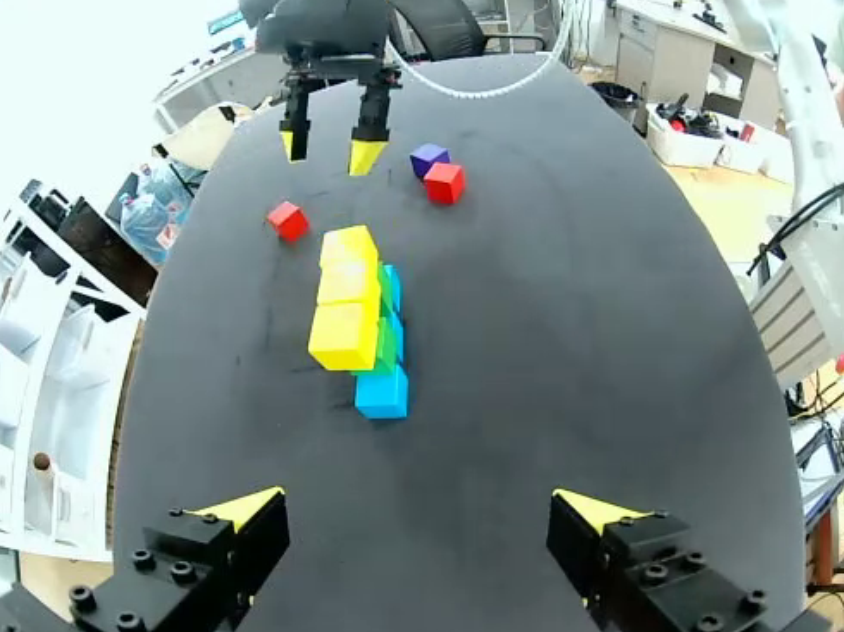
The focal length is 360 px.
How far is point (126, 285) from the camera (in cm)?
144.7
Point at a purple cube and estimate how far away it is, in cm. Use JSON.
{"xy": [424, 155], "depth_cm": 34.4}
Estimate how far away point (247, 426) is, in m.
0.29
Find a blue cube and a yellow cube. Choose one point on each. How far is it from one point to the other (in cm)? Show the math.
Blue cube: at (383, 393), depth ~ 24.0 cm
Yellow cube: at (343, 328), depth ~ 19.9 cm
Offset across the image ~ 4.4 cm
Depth offset = 24.0 - 19.9 = 4.1 cm
Total distance = sqrt(offset across the image**2 + depth offset**2) = sqrt(4.4**2 + 4.1**2) = 6.0 cm
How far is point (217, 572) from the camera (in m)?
0.06
